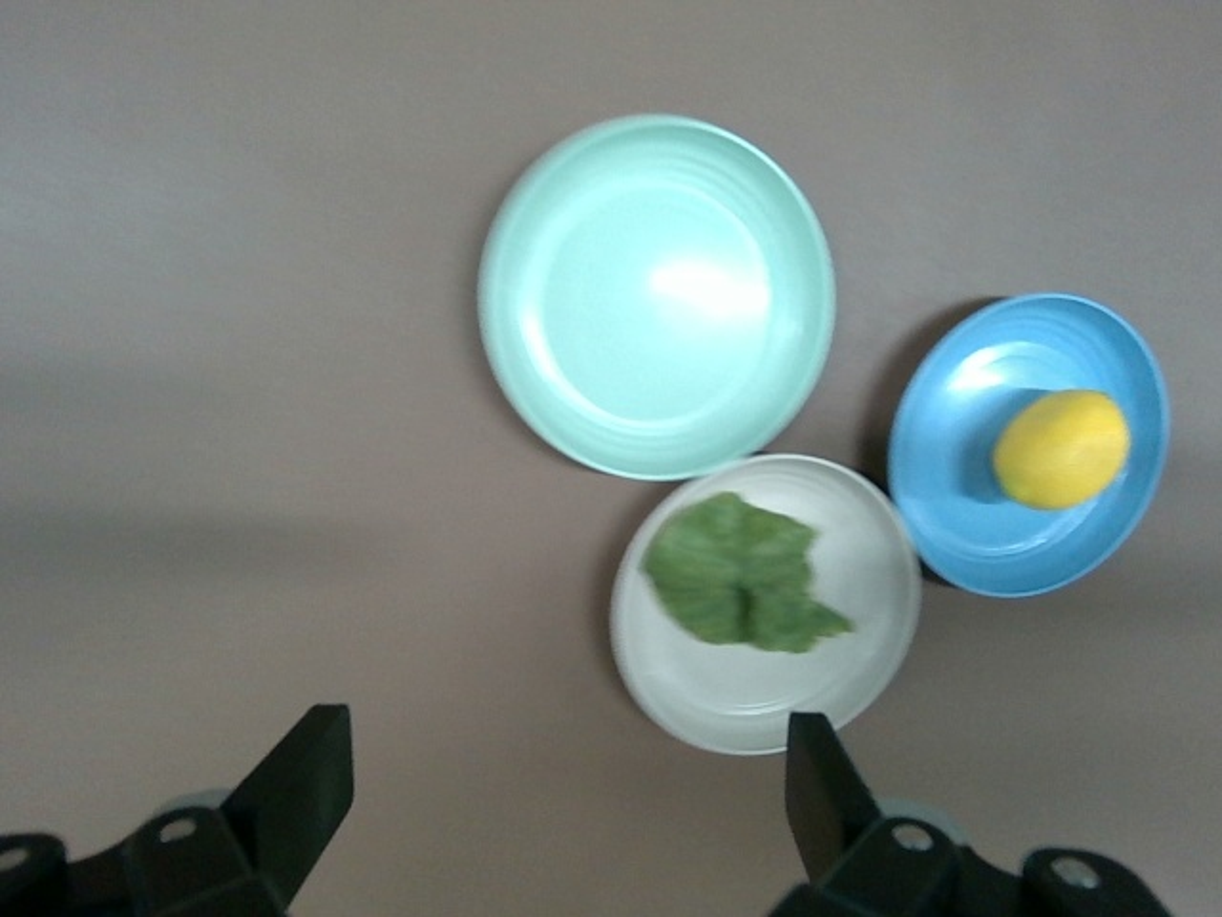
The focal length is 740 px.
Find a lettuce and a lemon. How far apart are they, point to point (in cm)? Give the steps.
Lettuce: at (739, 572), depth ≈ 44.9 cm
Lemon: at (1060, 449), depth ≈ 43.5 cm
Gap across the image ≈ 20.2 cm
Depth gap = 44.9 - 43.5 = 1.4 cm
Straight-line distance = √(gap across the image² + depth gap²) = √(20.2² + 1.4²) = 20.2 cm
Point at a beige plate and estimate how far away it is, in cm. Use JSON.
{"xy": [871, 671], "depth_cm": 48.9}
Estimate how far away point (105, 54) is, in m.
0.365
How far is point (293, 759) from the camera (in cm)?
13.1
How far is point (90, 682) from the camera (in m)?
0.419
